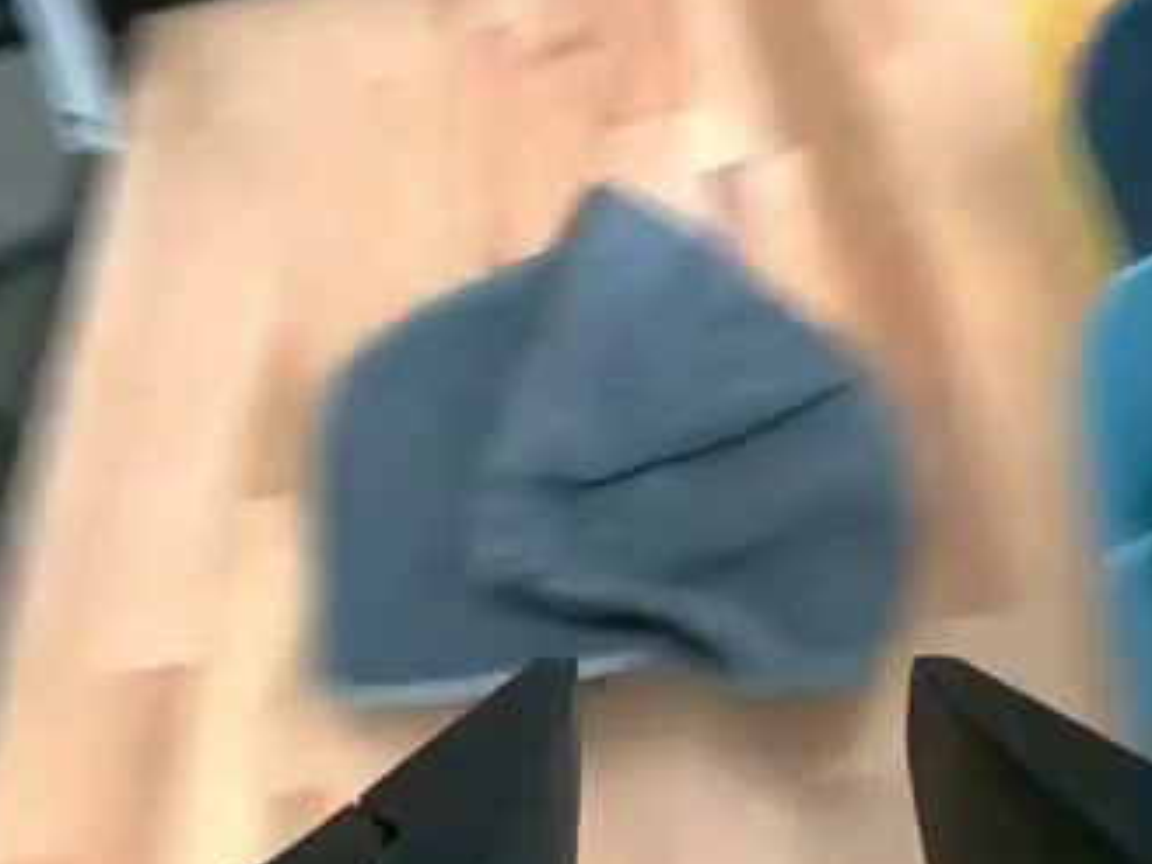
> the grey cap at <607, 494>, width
Close to 22.1 centimetres.
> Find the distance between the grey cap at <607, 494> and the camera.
I'd say 42.2 centimetres.
